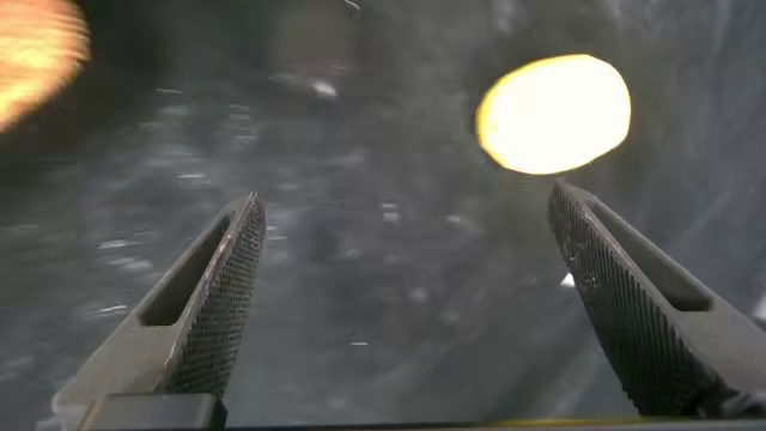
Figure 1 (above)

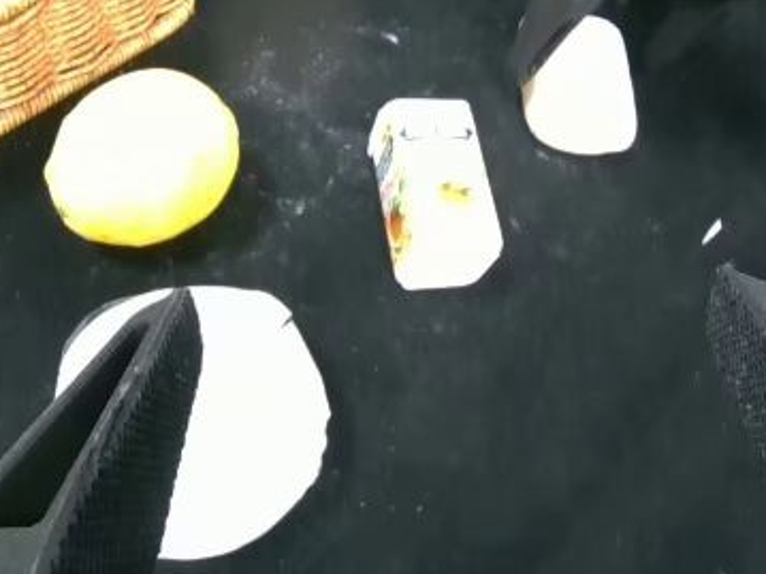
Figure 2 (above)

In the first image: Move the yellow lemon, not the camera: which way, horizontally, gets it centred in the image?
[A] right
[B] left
B
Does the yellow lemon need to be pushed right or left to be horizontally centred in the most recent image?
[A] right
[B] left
A
